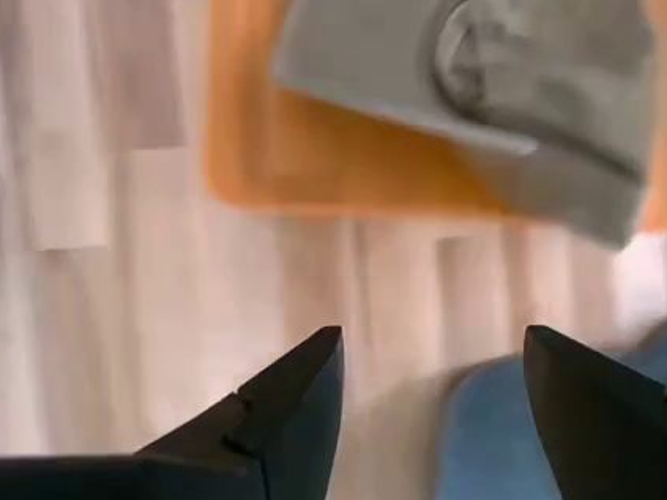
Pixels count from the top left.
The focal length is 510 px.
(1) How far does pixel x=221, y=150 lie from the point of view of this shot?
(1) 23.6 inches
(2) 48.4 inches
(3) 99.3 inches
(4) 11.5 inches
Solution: 4
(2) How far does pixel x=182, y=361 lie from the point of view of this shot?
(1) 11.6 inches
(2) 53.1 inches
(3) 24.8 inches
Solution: 1
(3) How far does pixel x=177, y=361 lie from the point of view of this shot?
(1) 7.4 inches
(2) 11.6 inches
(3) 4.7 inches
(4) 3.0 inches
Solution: 2
